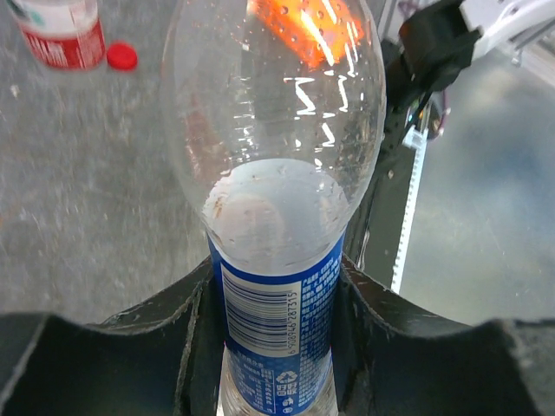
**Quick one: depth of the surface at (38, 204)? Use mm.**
The estimated depth of the surface at (38, 204) from the camera is 317 mm.

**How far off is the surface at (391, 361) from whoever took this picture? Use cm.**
In camera coordinates, the surface at (391, 361) has a depth of 6.3 cm.

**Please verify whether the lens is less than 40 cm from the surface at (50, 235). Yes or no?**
Yes.

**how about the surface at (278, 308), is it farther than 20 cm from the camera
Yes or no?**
No.

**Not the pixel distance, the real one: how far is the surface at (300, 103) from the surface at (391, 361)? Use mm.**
Taking depth into account, the surface at (300, 103) and the surface at (391, 361) are 54 mm apart.

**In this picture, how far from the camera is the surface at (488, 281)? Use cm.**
From where the picture was taken, the surface at (488, 281) is about 48.9 cm away.

